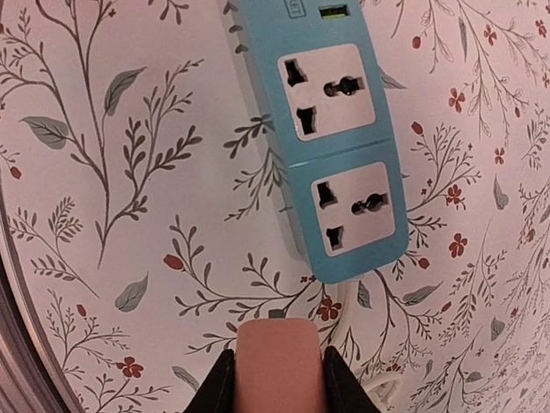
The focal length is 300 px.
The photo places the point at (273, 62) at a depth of 103 mm.
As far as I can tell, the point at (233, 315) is 159 mm from the camera.
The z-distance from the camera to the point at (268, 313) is 162 mm.
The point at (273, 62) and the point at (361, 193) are 63 mm apart.
